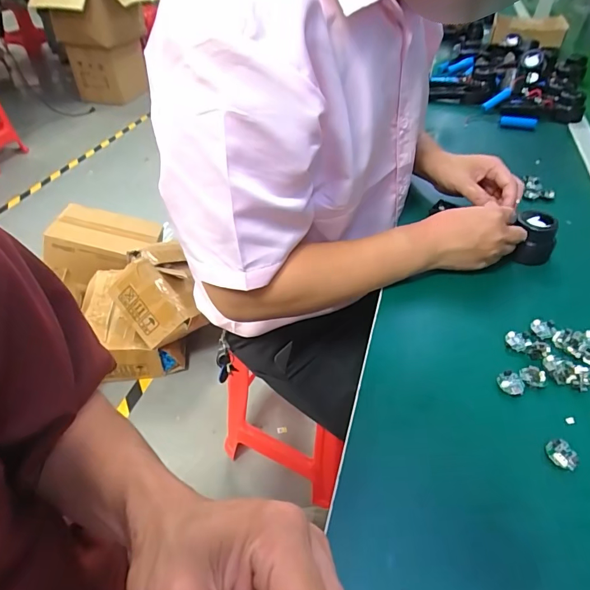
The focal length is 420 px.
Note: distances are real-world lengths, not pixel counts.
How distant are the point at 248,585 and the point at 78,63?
280.8 centimetres

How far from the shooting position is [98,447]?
11.09 inches

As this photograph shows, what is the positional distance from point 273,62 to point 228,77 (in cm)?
3.8

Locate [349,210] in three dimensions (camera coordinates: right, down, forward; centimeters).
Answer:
(6.2, -9.5, 47.2)

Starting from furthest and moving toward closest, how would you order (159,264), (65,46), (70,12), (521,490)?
(65,46) → (70,12) → (159,264) → (521,490)

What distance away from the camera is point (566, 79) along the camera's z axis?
0.93 m

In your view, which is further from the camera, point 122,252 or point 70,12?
point 70,12

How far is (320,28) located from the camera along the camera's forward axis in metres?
0.35

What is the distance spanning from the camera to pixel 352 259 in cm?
46.9

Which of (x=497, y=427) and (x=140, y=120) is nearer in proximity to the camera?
(x=497, y=427)

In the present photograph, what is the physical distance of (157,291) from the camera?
3.565 ft

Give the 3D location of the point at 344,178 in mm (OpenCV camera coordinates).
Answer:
(52, -122, 438)

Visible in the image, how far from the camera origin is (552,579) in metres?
0.29

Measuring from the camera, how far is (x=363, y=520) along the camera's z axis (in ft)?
1.03

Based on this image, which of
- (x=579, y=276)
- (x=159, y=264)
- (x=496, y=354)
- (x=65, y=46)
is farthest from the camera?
(x=65, y=46)

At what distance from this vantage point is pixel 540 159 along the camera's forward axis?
2.441ft

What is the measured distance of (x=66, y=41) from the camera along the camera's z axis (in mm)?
2232

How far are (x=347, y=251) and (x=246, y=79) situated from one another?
0.685 feet

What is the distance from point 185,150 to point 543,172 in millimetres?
634

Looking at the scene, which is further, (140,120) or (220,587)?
(140,120)

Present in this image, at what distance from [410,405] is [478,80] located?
88.9 cm

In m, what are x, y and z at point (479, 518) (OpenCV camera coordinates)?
(0.140, 0.169, 0.317)

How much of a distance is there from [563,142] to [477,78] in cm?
28.7
